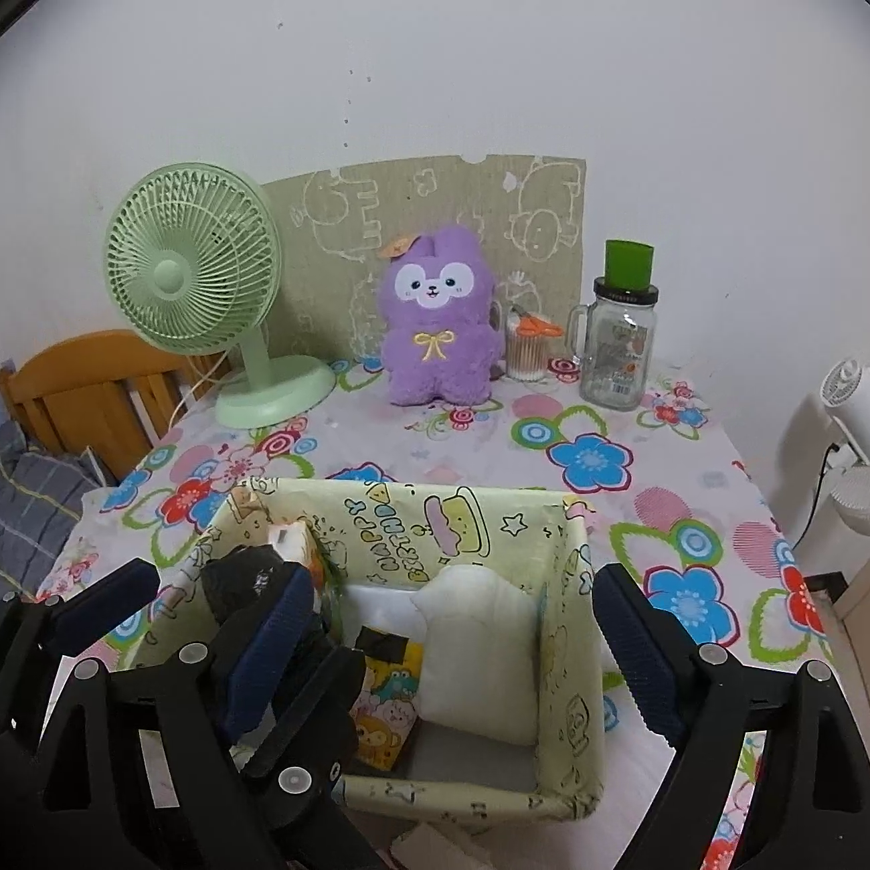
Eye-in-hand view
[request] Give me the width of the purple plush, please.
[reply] 11.8 centimetres.
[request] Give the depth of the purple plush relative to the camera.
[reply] 43.6 centimetres.
